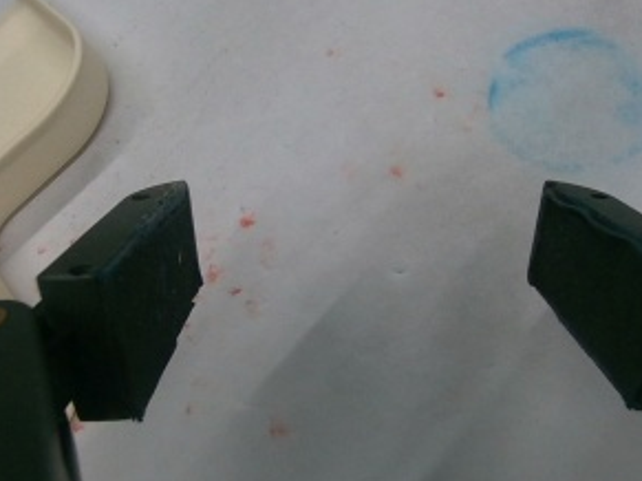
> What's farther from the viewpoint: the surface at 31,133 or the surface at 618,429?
surface at 31,133
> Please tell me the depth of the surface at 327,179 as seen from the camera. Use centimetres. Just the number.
14.1
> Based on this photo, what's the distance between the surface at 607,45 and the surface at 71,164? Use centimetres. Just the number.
17.6
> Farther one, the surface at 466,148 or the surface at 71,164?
surface at 71,164
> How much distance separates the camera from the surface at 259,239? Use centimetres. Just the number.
13.9
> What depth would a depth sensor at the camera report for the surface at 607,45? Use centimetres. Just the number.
13.4
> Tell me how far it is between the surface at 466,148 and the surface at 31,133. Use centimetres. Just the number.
13.3
